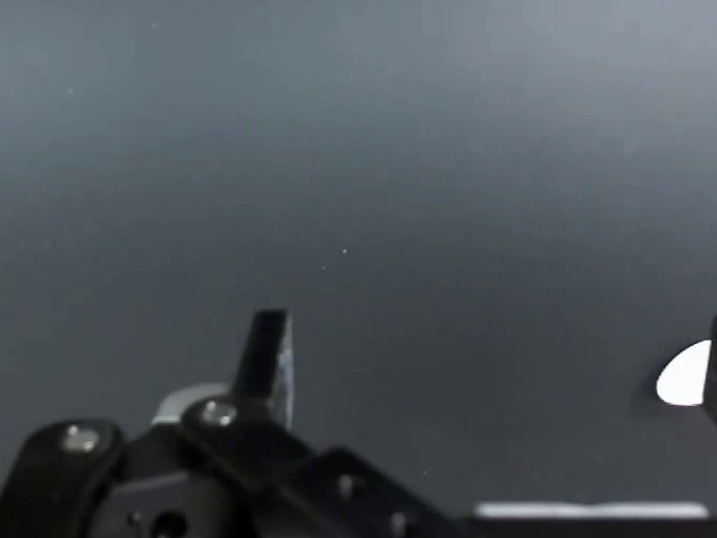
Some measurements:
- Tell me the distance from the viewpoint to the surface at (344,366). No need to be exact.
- About 45cm from the camera.
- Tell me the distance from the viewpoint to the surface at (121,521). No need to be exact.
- About 11cm from the camera.
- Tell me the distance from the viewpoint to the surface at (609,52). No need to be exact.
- About 40cm from the camera.
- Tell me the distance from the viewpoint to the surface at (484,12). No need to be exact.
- About 41cm from the camera.
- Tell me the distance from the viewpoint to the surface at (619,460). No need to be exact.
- About 44cm from the camera.
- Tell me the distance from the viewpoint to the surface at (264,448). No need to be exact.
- About 11cm from the camera.
